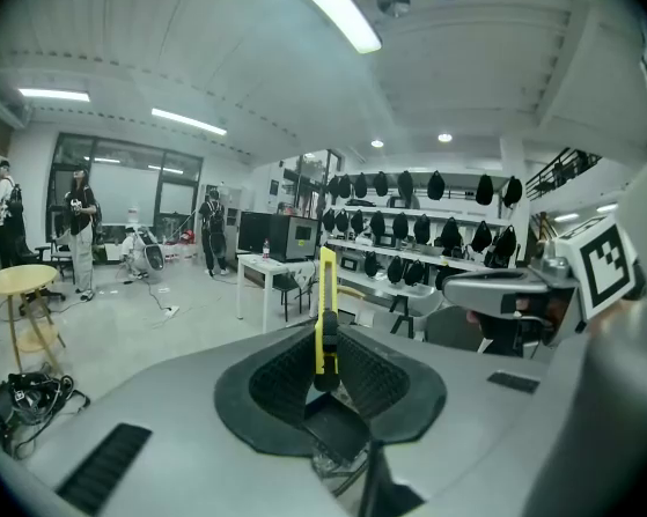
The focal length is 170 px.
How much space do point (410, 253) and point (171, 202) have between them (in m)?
4.71

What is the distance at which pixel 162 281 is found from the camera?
7.493 ft

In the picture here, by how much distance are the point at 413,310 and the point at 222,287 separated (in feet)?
8.99

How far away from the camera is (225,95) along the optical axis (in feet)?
5.40

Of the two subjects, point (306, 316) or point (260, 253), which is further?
point (306, 316)

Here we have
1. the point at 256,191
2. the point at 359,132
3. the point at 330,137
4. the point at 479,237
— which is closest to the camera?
the point at 479,237

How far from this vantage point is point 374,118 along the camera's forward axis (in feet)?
6.61

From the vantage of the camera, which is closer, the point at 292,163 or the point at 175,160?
the point at 175,160

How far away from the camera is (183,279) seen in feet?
8.45

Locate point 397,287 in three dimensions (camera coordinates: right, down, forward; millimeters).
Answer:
(774, 311, 1756)

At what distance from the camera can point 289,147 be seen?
10.937 ft

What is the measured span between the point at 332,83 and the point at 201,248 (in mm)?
4015

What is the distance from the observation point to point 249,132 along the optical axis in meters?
2.74

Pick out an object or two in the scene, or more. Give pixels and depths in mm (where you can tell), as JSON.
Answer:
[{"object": "round wooden table", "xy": [20, 286]}, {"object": "white table", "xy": [267, 268], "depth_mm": 1496}, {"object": "black box-shaped appliance", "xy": [277, 236], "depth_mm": 1712}]

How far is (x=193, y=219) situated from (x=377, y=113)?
4377 mm

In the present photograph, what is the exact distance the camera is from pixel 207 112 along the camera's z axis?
1.97m

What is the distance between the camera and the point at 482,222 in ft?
3.75

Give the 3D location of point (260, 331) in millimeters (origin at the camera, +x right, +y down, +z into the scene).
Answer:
(-684, 814, 1815)
